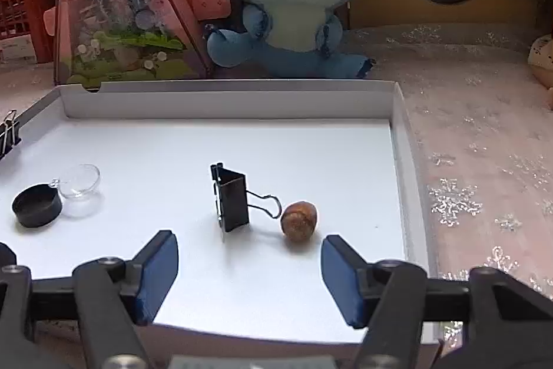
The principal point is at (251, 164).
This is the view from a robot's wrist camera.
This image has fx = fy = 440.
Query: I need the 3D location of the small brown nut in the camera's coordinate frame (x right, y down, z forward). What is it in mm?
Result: [24, 45, 226]
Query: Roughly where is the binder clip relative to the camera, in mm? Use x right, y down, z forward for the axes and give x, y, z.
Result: [-12, 33, 236]
